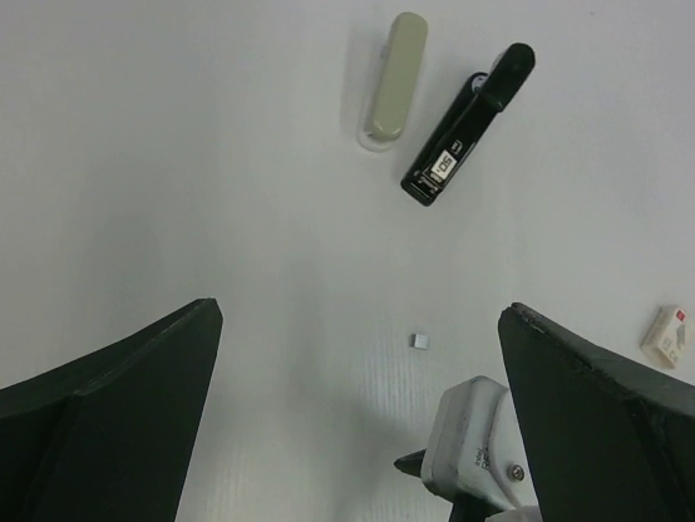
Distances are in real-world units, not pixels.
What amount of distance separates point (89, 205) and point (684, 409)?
35.1 centimetres

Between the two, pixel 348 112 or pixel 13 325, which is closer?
pixel 13 325

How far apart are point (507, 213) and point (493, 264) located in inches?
1.98

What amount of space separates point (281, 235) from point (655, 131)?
0.43 meters

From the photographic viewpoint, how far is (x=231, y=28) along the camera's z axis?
391 millimetres

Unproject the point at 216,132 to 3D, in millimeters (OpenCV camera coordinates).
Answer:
(-99, -98, 371)

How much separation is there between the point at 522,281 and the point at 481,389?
0.917 feet

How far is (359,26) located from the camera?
0.43 metres

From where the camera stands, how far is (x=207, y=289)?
1.137ft

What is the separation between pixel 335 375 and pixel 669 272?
36.0 centimetres

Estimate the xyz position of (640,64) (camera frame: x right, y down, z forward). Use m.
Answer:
(0.327, -0.219, 0.533)

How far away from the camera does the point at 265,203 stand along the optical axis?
371mm

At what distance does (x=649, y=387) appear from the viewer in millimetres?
84

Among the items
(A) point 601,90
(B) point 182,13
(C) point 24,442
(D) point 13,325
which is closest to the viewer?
(C) point 24,442

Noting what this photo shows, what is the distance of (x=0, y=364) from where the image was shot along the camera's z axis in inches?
11.85

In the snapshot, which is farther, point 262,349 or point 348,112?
point 348,112

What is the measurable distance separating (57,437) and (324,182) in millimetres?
329

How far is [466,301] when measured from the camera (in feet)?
1.33

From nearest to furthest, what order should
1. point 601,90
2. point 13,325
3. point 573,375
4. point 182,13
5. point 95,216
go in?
point 573,375 < point 13,325 < point 95,216 < point 182,13 < point 601,90

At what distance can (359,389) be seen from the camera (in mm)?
365

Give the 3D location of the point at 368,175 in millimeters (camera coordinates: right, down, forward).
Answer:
(17, -71, 402)

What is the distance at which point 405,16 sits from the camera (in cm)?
37.7

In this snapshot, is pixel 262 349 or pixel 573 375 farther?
pixel 262 349
